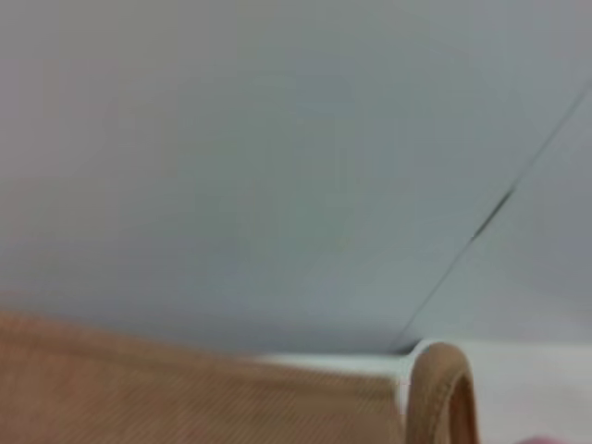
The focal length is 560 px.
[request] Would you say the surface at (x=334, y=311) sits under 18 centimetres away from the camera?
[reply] no
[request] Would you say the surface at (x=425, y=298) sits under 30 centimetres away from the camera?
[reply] no
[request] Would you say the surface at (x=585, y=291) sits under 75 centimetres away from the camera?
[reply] yes
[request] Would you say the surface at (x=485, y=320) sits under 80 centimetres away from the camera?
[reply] yes
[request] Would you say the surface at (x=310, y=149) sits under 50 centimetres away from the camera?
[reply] yes
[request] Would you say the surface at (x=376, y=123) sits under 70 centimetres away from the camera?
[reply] yes
